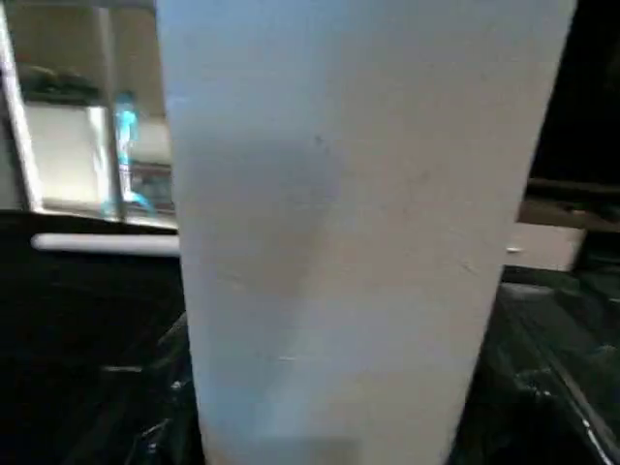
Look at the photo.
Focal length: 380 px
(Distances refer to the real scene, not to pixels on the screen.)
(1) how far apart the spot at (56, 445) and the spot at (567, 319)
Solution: About 0.631 meters.
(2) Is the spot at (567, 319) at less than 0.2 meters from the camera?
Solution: No.
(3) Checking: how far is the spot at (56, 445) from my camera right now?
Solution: About 0.295 meters.
